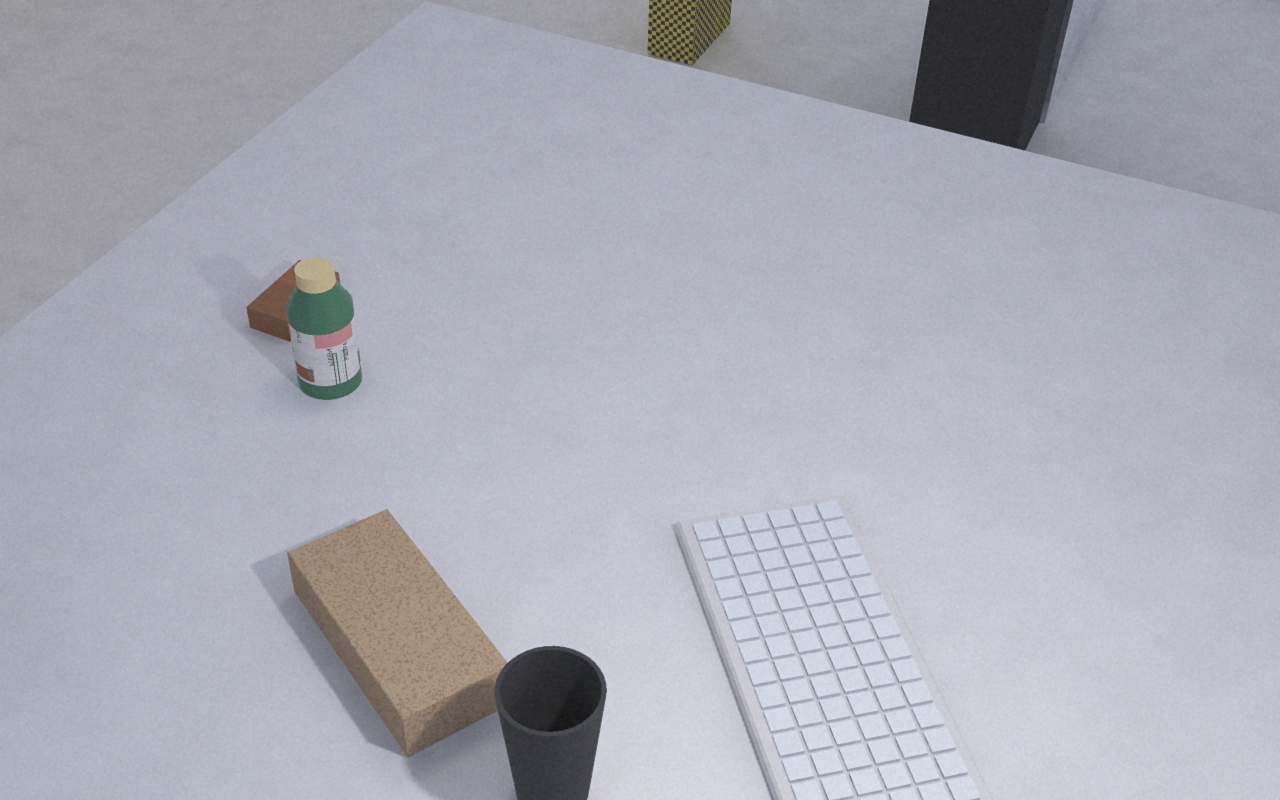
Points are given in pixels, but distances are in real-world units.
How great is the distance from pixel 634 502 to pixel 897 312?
33.3cm

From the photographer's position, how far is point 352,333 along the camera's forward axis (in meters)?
1.183

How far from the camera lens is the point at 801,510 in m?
1.103

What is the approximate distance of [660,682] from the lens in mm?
1002

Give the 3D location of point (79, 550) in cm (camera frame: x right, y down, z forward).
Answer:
(-40.3, 10.8, 107.7)

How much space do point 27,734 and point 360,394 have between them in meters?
0.374

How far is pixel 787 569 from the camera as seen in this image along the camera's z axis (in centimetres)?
105.9

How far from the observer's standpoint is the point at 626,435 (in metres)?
1.184

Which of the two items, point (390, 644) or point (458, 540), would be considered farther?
point (458, 540)

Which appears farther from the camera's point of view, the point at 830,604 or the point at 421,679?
the point at 830,604

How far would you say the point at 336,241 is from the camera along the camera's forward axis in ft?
4.492

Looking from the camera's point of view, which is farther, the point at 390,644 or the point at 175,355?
the point at 175,355

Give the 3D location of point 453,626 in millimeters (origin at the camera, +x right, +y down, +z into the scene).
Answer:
(-122, 148, 980)

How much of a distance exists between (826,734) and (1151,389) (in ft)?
1.564

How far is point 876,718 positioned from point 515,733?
24.9 cm

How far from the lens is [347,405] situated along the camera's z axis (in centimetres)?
120.1

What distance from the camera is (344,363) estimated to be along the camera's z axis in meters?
1.189

